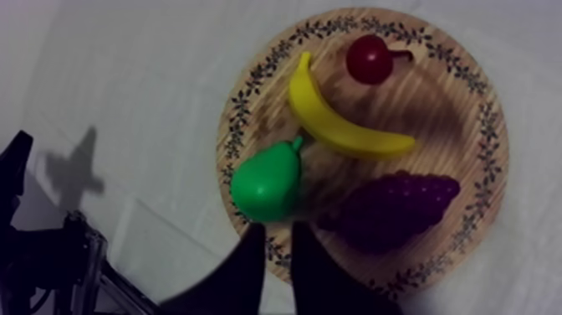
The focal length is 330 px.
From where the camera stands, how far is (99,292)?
1.423 ft

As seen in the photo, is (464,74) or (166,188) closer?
(464,74)

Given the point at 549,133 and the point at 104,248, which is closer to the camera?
the point at 549,133

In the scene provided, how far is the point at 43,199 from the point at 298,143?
0.520 m

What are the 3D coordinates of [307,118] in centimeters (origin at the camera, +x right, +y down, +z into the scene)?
(1.6, -3.9, 31.1)

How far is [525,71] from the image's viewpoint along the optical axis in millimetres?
273

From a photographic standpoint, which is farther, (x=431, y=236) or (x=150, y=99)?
(x=150, y=99)

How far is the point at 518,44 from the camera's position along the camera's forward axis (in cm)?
27.7

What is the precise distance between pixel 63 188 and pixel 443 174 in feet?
1.903

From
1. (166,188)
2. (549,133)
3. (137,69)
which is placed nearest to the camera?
(549,133)

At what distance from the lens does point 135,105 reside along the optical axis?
1.399 feet

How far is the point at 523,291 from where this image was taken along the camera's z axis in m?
0.255

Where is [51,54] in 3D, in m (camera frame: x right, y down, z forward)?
(-0.512, -0.225, 0.532)

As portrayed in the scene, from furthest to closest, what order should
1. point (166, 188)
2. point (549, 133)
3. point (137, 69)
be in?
point (137, 69) > point (166, 188) > point (549, 133)

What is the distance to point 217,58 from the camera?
15.31 inches

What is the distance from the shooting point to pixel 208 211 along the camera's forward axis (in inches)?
14.67

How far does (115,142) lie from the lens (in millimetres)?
433

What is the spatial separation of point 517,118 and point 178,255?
1.390 feet

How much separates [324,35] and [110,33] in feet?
1.229

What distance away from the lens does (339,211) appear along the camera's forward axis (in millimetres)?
285

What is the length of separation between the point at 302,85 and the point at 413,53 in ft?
0.399

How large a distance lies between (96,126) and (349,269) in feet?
1.398

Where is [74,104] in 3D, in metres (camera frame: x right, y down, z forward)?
(-0.382, -0.097, 0.478)
